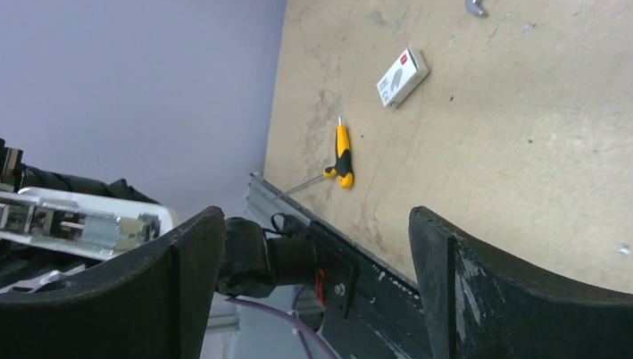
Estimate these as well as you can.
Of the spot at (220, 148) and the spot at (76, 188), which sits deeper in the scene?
Probably the spot at (220, 148).
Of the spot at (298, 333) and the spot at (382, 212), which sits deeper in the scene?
Probably the spot at (298, 333).
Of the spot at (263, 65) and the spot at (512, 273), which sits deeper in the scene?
Probably the spot at (263, 65).
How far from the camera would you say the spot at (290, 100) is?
The depth is 0.640m.
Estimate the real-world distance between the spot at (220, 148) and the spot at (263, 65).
My estimate is 0.175m.
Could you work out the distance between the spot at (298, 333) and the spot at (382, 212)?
~0.244m
